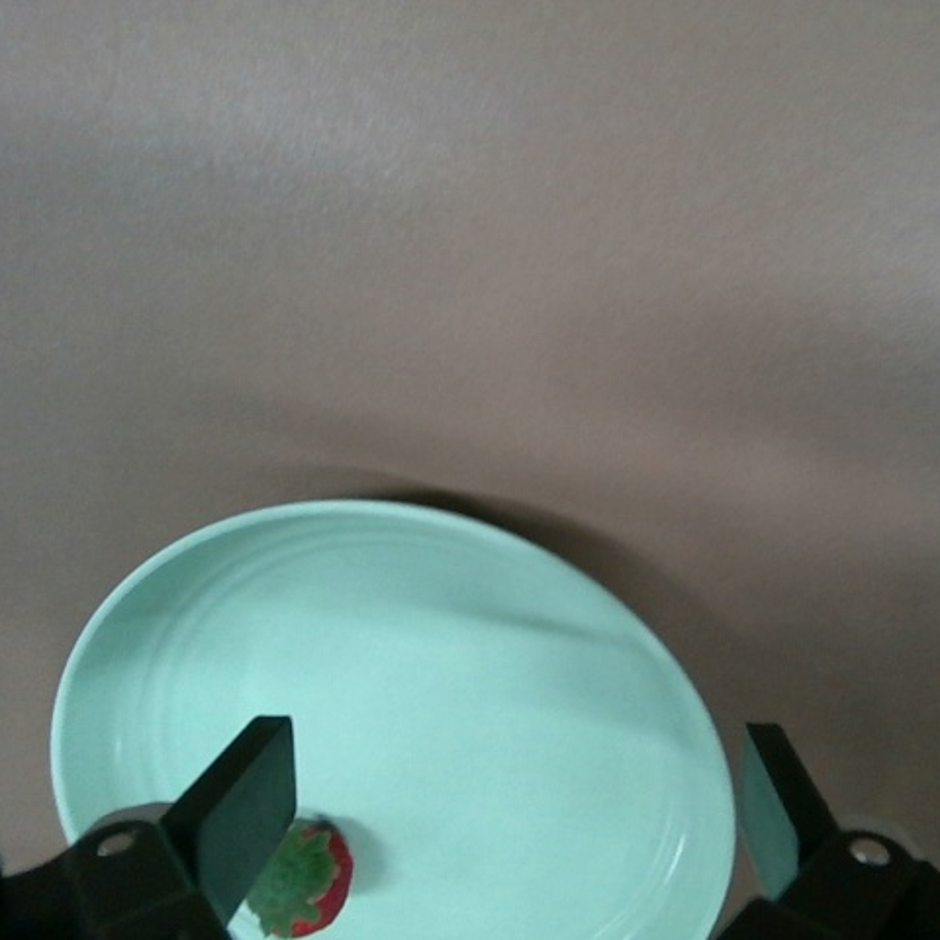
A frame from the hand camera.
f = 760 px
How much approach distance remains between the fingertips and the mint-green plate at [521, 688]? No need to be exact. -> 60 mm
